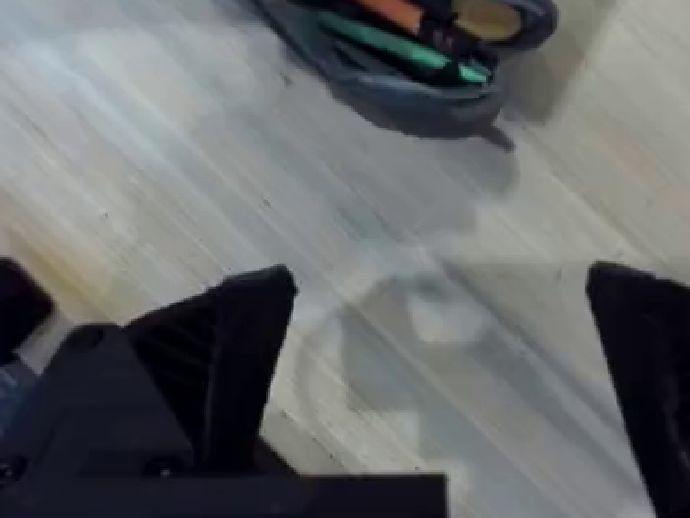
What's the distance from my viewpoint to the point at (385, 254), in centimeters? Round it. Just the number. 40
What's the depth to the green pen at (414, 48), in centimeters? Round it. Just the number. 35
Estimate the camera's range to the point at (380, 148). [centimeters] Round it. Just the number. 39
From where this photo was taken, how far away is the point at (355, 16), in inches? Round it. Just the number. 14
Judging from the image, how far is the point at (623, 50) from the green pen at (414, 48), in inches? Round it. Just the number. 5
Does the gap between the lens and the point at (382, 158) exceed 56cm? No
